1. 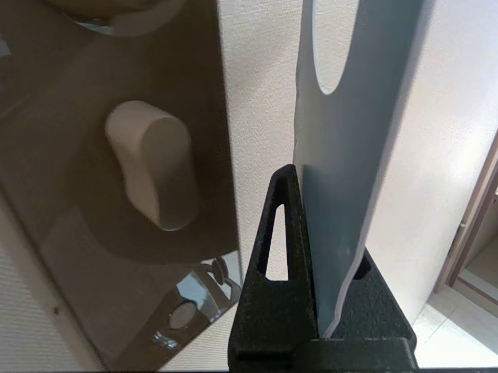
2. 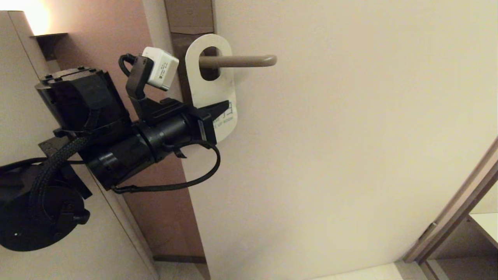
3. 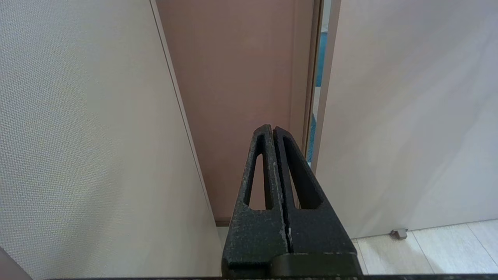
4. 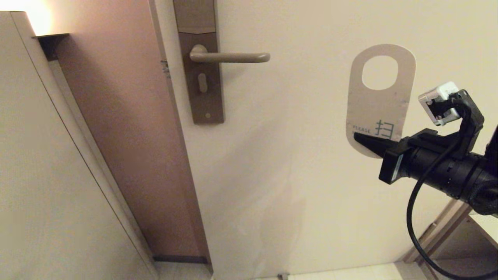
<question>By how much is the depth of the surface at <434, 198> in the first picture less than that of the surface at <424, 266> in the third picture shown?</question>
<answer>0.203m</answer>
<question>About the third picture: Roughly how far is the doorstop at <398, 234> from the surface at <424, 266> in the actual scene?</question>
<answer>0.122m</answer>
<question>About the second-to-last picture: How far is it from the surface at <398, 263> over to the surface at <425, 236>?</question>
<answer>0.166m</answer>
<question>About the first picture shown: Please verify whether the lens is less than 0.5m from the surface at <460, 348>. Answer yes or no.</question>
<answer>no</answer>
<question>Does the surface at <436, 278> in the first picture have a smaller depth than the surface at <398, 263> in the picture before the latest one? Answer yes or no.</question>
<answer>no</answer>
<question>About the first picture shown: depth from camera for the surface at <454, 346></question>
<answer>0.966m</answer>
